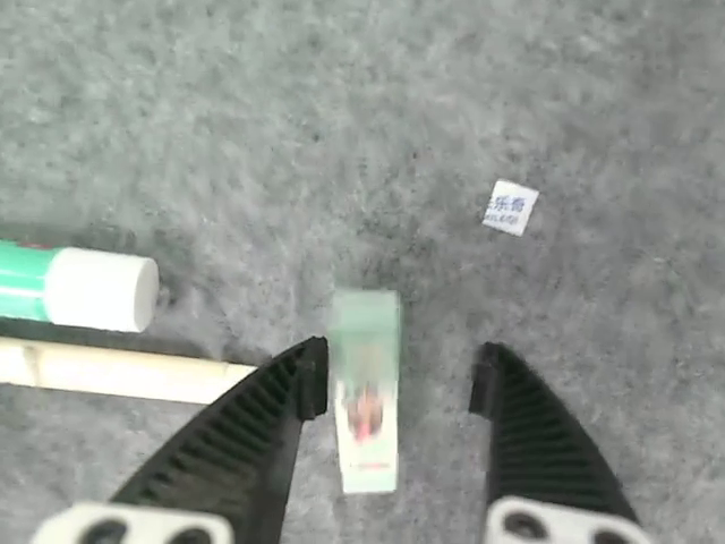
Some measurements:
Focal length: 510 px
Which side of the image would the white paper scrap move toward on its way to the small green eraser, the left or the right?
left
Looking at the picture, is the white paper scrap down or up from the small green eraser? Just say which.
up
